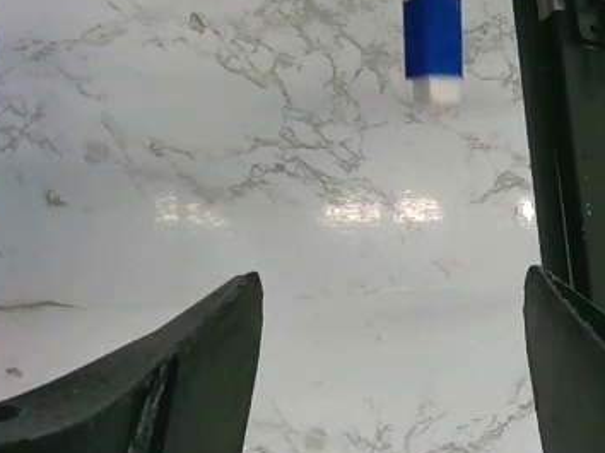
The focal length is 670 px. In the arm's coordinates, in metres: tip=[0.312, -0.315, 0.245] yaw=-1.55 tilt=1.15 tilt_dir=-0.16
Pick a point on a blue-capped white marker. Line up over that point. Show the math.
Blue-capped white marker: at (431, 14)
Where the gripper would land: (229, 335)
Offset right in the picture ~ 0.015 m
Offset up in the picture ~ 0.074 m
Picture right, in the arm's axes = (cos(yaw), sin(yaw)) = (cos(-1.55), sin(-1.55)) = (0.021, -1.000)
Picture up, in the arm's axes = (-sin(yaw), cos(yaw)) = (1.000, 0.021)
Move = offset right * picture right + offset up * picture up = 0.015 * (0.021, -1.000) + 0.074 * (1.000, 0.021) = (0.074, -0.013) m
New position = tip + move = (0.312, -0.315) + (0.074, -0.013) = (0.386, -0.328) m
Length of the move = sqrt(0.074**2 + (-0.013)**2) = 0.075 m
Lined up before moving (within 0.02 m)? 0.075 >= 0.02, so no
